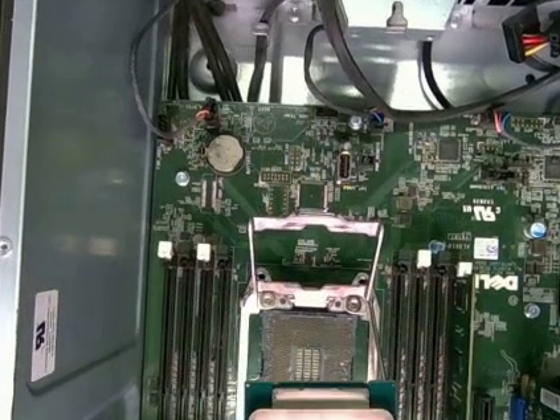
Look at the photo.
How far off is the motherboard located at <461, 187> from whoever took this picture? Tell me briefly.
In camera coordinates, the motherboard located at <461, 187> has a depth of 28.7 centimeters.
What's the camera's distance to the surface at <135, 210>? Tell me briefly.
The z-distance from the camera to the surface at <135, 210> is 27.6 centimeters.
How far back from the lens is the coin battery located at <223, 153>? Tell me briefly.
The coin battery located at <223, 153> sits 28.9 centimeters from the camera.
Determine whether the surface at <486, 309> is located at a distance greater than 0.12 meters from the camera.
yes
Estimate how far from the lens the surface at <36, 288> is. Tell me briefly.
The surface at <36, 288> is at a depth of 17.4 centimeters.
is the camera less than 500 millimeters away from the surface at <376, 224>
yes
